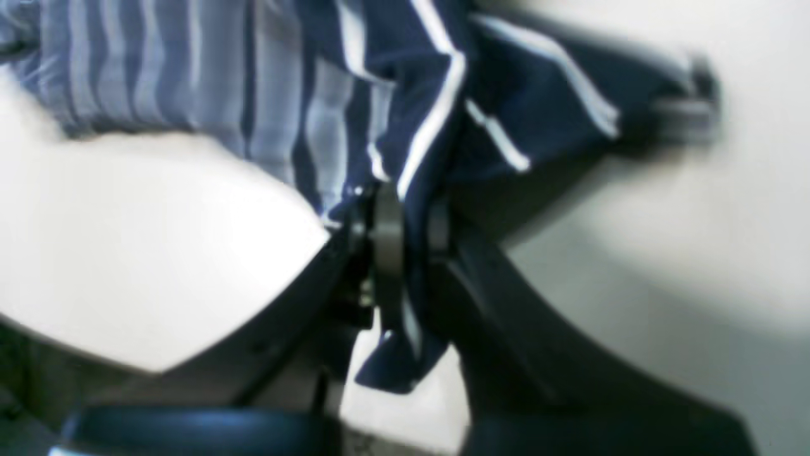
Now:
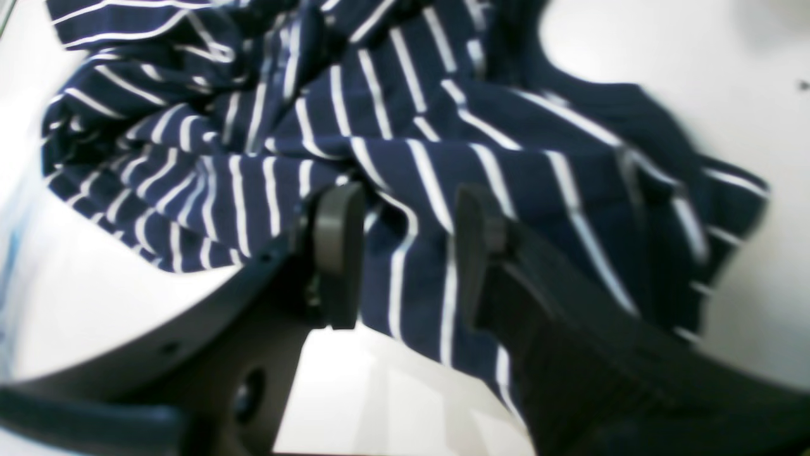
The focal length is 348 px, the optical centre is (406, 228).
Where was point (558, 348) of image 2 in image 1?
on the gripper
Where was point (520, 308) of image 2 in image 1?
on the gripper
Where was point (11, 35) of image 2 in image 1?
out of view
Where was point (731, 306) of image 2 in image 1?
out of view
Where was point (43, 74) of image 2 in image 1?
out of view
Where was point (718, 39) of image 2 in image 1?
out of view
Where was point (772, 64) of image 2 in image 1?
out of view
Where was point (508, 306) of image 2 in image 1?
on the gripper
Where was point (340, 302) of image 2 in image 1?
on the gripper
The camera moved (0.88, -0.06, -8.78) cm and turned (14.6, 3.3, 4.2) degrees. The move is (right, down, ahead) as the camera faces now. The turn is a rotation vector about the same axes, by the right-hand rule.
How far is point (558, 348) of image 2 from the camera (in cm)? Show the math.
In image 1: it moves with the camera, so can't triangulate
Estimated depth ≈ 6.5 cm
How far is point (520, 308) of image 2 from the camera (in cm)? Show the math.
In image 1: it moves with the camera, so can't triangulate
Estimated depth ≈ 7.7 cm
